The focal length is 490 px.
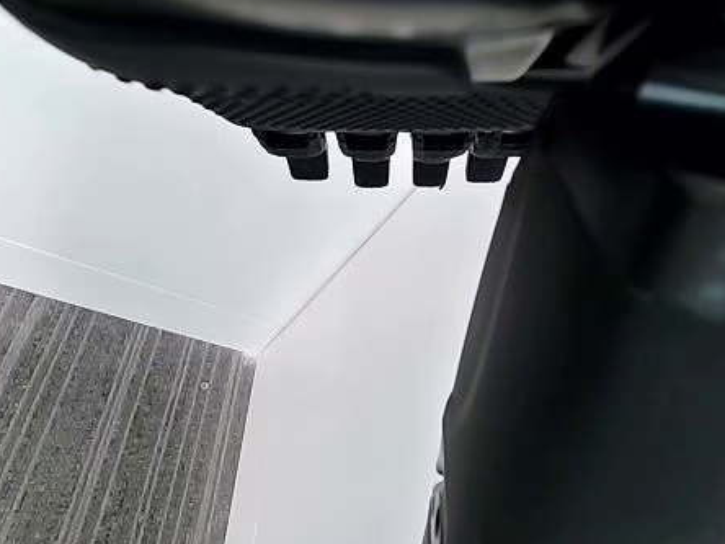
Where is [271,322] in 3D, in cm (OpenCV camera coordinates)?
(-12.3, 6.8, 69.0)

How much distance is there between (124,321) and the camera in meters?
0.69

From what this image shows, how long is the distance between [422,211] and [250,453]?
15.31 inches

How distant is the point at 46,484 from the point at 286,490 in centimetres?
26.2

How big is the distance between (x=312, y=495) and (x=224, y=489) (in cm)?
23.1

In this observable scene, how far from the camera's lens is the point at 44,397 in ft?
1.95

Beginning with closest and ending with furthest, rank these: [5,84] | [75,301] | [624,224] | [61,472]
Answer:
[624,224], [5,84], [61,472], [75,301]

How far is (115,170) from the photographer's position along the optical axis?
19.65 inches

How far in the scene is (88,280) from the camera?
0.63m

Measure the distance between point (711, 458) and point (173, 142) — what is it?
0.49 metres

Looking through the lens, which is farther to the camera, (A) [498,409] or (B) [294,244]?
(B) [294,244]

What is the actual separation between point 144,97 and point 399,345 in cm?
30.5

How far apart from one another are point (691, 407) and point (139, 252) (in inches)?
24.28

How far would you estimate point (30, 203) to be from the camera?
1.758ft

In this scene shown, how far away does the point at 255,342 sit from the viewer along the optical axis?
729mm

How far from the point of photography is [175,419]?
65.4 cm

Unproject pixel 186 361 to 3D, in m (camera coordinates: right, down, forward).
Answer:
(-0.240, 0.122, 0.699)

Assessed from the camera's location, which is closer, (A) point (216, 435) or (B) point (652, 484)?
(B) point (652, 484)

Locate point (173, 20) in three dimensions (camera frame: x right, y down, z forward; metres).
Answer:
(-0.019, -0.025, 0.050)

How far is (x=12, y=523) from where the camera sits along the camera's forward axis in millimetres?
523

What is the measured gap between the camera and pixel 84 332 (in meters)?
0.65

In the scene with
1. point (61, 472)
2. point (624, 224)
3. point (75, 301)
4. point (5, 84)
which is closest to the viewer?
point (624, 224)

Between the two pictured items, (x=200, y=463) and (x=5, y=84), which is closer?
(x=5, y=84)
